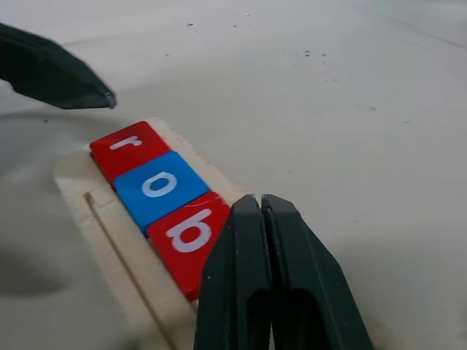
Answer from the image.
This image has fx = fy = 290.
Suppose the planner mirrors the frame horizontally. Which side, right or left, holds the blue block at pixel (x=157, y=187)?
Right
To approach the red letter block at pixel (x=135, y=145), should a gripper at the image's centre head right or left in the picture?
Left
